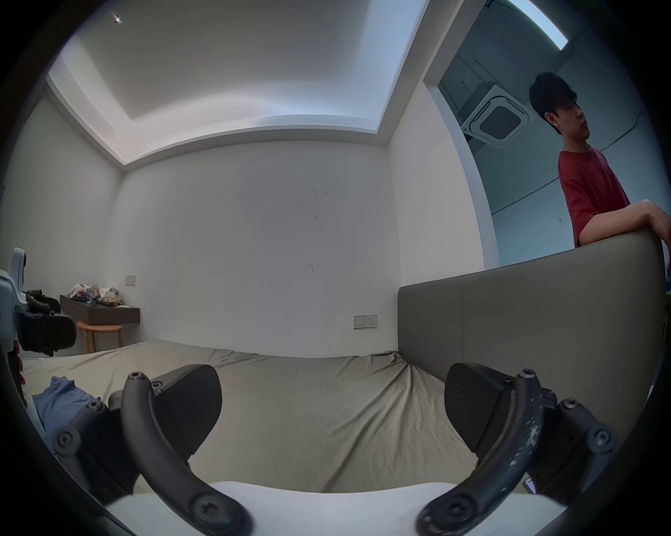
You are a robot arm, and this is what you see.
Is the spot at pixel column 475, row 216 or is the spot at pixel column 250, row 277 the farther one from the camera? The spot at pixel column 250, row 277.
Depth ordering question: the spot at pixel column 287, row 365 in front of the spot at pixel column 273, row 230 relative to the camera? Yes.
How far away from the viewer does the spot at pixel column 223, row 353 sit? Roughly 1.18 metres.
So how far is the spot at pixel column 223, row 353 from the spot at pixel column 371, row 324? Roughly 1.10 metres.
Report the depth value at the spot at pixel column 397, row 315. Roughly 1.37 metres.
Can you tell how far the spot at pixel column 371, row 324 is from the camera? Roughly 1.40 metres.
